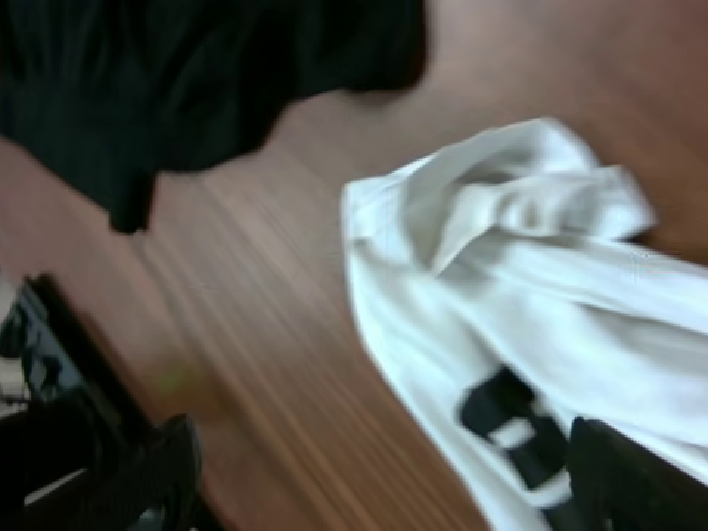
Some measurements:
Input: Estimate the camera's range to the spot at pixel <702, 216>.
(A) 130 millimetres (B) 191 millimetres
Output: B
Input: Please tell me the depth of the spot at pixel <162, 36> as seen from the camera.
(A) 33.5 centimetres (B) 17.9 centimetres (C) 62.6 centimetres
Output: A
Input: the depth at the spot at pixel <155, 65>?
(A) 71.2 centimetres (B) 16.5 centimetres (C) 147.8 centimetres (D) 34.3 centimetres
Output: D
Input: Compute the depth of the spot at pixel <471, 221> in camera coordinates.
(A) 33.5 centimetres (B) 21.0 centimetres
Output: B
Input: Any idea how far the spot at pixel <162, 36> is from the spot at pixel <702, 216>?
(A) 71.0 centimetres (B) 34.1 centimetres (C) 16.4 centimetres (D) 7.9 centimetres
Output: B
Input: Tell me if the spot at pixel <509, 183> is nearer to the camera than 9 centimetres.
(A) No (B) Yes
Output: A
